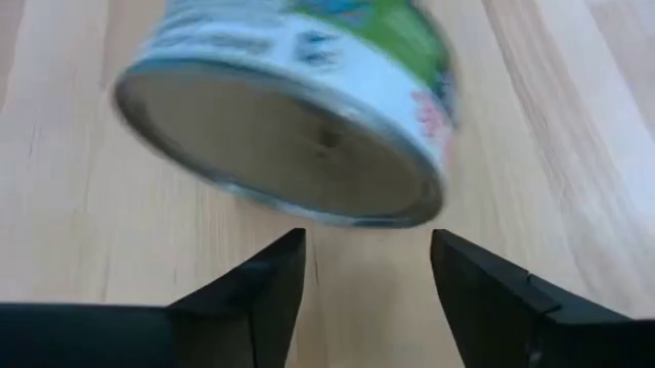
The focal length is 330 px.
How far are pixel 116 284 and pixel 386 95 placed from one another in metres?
0.125

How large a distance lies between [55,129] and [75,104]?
1.4cm

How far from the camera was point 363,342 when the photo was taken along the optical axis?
11.5 centimetres

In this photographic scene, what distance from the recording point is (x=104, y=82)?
156 millimetres

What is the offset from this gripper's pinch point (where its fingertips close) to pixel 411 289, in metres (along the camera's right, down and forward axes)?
(0.019, 0.018, 0.010)

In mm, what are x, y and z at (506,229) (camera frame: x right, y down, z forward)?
(66, 16, 124)

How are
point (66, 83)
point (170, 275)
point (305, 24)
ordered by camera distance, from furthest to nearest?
point (66, 83) → point (170, 275) → point (305, 24)

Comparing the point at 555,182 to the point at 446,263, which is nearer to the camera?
the point at 446,263

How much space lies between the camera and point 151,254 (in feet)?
0.422

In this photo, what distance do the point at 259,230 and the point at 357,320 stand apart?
0.050 metres

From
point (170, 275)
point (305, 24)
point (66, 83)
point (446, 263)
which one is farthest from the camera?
point (66, 83)

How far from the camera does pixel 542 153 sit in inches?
5.24

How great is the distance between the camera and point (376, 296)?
0.391ft

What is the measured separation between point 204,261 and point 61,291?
0.184 feet

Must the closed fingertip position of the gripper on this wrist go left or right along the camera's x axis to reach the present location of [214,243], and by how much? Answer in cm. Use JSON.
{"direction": "left", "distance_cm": 5.5}

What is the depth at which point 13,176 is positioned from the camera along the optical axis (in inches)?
5.62

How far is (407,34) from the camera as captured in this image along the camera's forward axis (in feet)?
0.223

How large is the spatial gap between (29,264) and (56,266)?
0.012 m

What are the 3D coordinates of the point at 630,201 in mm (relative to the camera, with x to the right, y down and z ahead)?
(115, 6, 125)

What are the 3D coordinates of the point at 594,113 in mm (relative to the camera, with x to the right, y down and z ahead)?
(111, -31, 138)

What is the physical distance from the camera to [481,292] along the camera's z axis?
0.070 m

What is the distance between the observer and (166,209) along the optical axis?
5.28 inches

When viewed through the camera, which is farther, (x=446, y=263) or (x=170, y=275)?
(x=170, y=275)

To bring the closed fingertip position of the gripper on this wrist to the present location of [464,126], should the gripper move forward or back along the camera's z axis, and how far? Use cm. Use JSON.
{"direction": "forward", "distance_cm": 2.9}

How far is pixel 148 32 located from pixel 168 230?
4.06 inches

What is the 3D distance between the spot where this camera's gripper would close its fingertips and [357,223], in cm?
1.2

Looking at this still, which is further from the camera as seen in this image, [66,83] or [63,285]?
[66,83]
